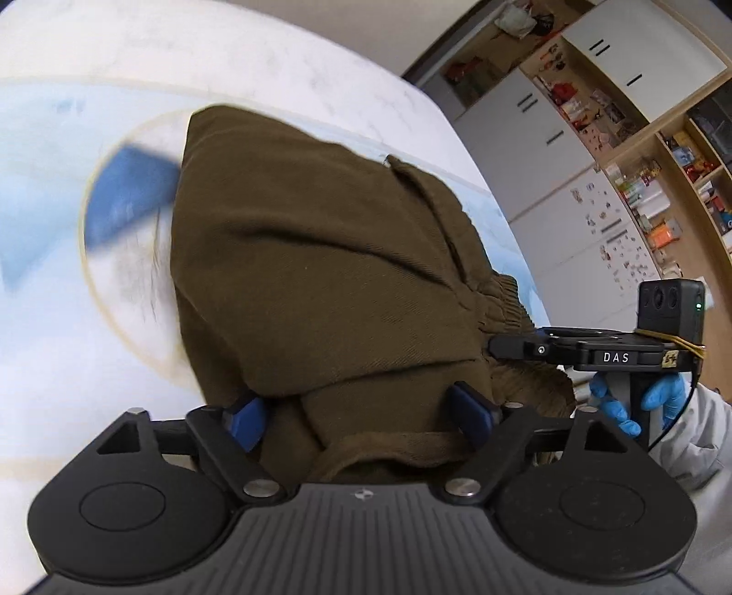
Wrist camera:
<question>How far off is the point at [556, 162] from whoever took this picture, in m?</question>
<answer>The camera is 1.778 m from the point at [556, 162].</answer>
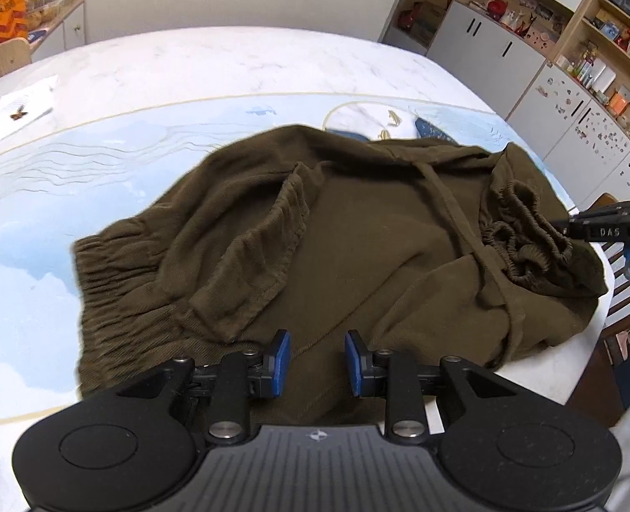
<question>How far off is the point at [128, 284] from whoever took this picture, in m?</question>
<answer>The camera is 0.120 m from the point at [128, 284].</answer>
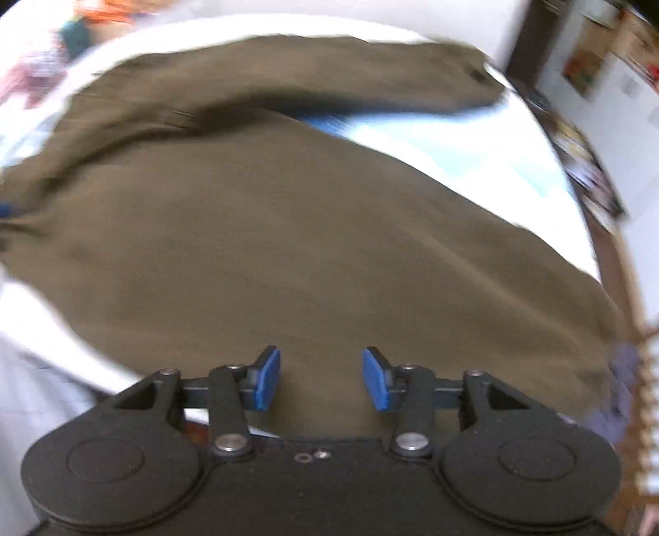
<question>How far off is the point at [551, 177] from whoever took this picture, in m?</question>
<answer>The camera is 0.280 m from the point at [551, 177].</answer>
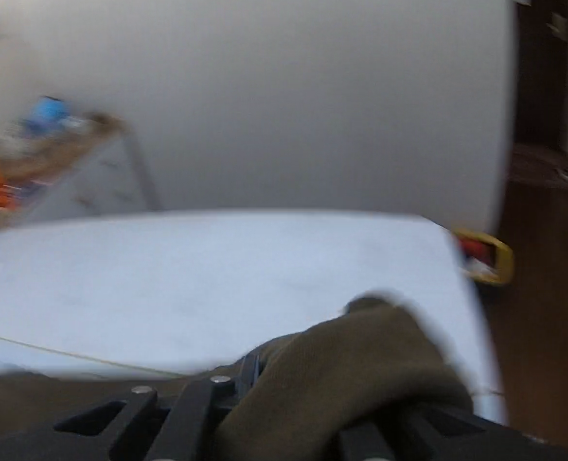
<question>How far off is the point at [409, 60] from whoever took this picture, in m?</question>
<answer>The camera is 0.895 m from the point at [409, 60].</answer>
